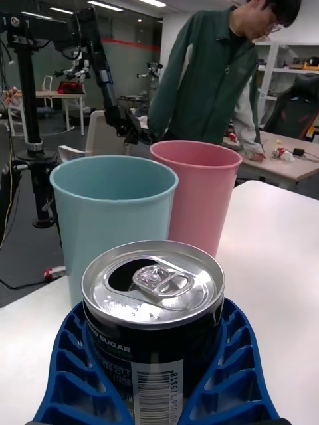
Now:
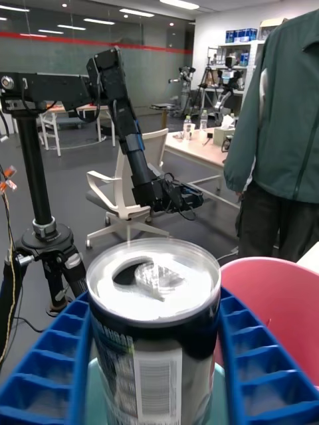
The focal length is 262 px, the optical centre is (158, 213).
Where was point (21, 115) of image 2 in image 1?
[22, 50]
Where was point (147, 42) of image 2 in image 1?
[116, 36]
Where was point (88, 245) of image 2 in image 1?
hidden
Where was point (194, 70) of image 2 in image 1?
[161, 66]
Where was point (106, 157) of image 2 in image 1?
[75, 145]
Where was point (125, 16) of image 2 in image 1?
[94, 8]
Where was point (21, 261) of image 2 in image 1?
[18, 167]
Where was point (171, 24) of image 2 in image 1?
[140, 20]
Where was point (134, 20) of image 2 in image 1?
[103, 13]
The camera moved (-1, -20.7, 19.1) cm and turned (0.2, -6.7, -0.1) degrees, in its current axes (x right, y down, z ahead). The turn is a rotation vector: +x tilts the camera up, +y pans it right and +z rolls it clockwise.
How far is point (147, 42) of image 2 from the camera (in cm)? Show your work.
In image 1: (116, 36)
Lens distortion: small
Without the rotation = (116, 36) rotated by (-0.2, 6.7, 0.1) degrees = (147, 39)
Shift in y = 39 - 42 = -3 px, too small to triangulate
Depth ≈ 660.8 cm
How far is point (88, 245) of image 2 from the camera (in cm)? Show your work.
In image 1: hidden, so can't triangulate
Depth ≈ 212.2 cm
